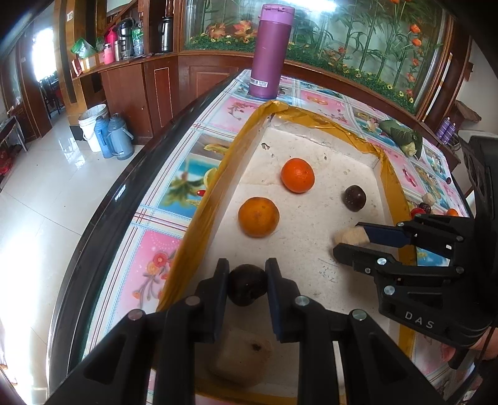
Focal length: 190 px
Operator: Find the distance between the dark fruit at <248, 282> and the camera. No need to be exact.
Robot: Roughly 10 centimetres.
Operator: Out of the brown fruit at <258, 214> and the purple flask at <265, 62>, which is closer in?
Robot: The brown fruit is nearer.
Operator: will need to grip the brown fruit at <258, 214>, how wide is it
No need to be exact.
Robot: I'd say 3 centimetres.
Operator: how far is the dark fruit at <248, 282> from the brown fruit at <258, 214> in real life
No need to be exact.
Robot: My estimate is 5 centimetres.
